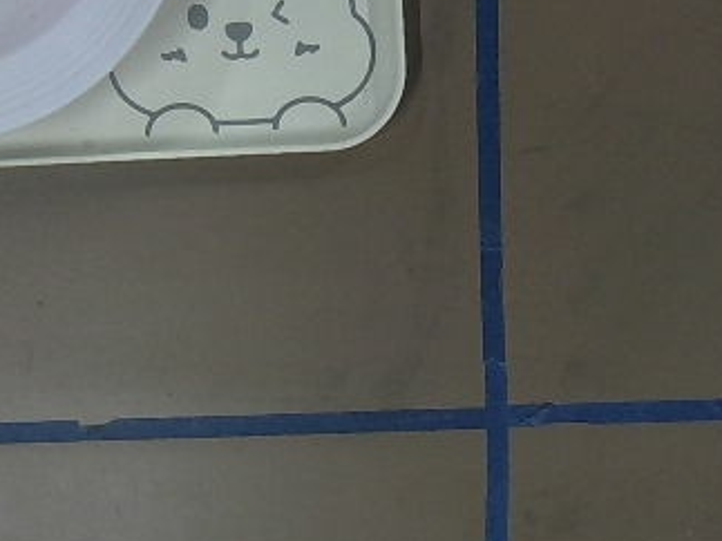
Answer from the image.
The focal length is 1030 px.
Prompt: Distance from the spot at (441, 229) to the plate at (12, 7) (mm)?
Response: 209 millimetres

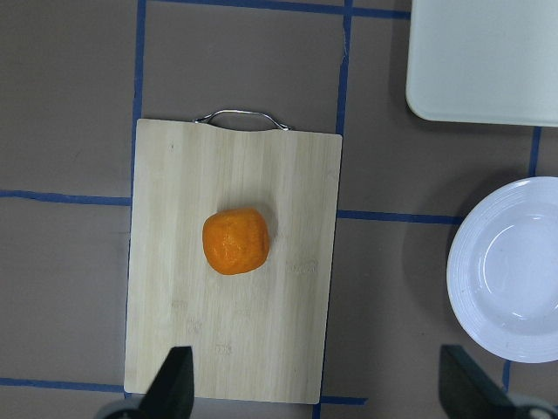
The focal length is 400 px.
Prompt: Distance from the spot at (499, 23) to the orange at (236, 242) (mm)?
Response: 399 millimetres

